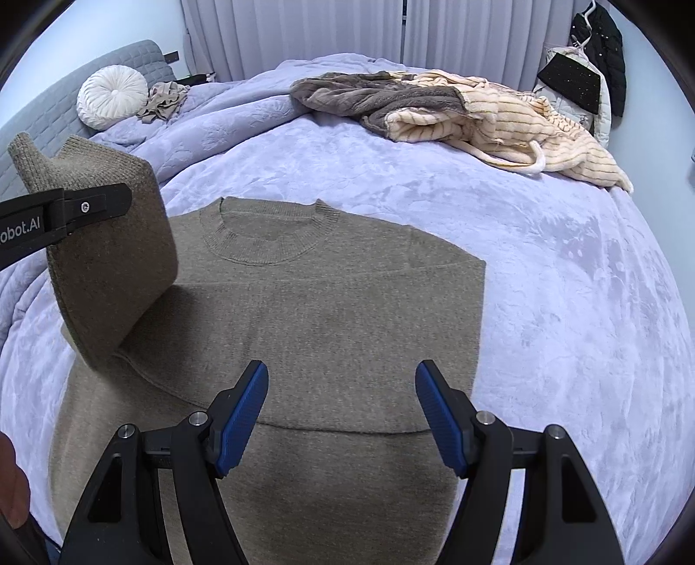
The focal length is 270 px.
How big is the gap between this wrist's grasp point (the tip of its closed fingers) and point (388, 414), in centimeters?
7.1

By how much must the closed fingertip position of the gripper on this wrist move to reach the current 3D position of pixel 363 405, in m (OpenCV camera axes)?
(0.015, 0.041, 0.050)

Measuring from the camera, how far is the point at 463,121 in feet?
1.15

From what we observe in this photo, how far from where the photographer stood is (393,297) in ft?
0.74

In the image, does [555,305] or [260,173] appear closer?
[555,305]

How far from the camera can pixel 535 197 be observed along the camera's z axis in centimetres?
28.9

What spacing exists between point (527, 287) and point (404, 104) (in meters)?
0.34

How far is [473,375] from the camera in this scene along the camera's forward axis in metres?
0.18

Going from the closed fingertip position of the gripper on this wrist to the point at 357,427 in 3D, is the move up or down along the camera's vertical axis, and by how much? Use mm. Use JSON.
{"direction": "down", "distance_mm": 54}

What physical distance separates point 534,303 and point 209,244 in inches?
13.85

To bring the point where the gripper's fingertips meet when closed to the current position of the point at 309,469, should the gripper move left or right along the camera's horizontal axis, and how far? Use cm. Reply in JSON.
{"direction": "left", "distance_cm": 2.2}

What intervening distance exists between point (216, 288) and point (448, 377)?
0.726 ft

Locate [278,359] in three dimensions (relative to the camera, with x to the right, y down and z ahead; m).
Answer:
(-0.049, 0.049, 0.206)

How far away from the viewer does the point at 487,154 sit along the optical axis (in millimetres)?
378

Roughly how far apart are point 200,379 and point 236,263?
12.3 cm

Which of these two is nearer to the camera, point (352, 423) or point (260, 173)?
point (352, 423)

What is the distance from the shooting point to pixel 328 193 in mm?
309

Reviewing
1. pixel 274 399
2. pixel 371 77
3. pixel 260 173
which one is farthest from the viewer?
pixel 371 77

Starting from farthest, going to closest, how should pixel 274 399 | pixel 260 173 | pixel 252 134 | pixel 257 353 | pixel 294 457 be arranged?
pixel 252 134
pixel 260 173
pixel 257 353
pixel 274 399
pixel 294 457

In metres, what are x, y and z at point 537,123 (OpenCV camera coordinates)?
(0.365, -0.320, 0.310)

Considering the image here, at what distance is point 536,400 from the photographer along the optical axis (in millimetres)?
166

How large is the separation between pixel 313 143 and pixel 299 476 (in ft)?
1.49

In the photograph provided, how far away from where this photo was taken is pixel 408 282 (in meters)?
0.23

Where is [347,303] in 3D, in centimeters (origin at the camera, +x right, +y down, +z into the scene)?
(0.6, 0.6, 22.7)

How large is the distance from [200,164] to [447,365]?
0.49 metres

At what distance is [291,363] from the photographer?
0.20m
